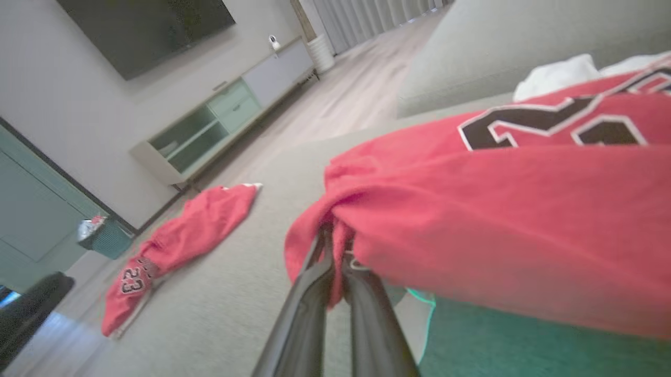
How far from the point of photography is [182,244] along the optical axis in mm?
338

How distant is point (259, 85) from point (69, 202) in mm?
1736

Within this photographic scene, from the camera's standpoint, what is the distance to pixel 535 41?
1.272ft

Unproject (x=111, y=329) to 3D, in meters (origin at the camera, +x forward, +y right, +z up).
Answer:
(0.330, -0.296, -0.160)

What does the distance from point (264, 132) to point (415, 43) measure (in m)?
1.54

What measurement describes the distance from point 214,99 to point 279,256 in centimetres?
223.3

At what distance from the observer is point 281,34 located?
3038 mm

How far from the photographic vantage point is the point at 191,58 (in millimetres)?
2269

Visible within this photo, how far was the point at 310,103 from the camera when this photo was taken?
2394 mm

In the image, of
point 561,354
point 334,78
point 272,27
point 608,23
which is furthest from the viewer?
point 272,27

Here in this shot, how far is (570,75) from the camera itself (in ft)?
0.71

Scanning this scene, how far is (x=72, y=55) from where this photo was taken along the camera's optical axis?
1659 millimetres

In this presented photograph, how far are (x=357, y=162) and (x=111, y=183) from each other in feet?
7.60

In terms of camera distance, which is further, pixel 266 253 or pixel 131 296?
pixel 131 296

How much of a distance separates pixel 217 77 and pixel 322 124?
1.42 meters

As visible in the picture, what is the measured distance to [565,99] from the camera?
159 mm

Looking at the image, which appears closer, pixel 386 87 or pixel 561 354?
pixel 561 354

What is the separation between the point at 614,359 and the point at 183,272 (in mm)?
409

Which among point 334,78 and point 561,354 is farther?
point 334,78

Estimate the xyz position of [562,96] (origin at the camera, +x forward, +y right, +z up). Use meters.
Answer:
(0.163, 0.149, 0.074)

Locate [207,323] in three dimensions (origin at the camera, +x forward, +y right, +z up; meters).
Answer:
(0.245, -0.123, -0.110)

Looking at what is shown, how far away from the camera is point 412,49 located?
208.2 cm

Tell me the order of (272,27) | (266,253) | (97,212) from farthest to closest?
(272,27), (97,212), (266,253)
